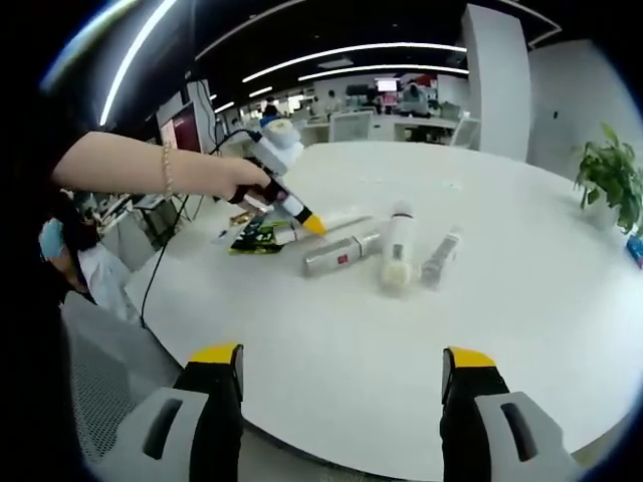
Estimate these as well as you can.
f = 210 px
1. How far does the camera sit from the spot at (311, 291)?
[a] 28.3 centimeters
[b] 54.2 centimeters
a
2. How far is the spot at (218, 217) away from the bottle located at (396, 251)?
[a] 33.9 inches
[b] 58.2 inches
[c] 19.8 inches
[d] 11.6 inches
c
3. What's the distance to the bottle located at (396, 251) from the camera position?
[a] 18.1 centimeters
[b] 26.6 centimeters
b
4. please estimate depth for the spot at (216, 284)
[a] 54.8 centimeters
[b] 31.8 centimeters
b
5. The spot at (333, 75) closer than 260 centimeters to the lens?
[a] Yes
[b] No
b
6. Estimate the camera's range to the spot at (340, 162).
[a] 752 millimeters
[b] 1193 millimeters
a
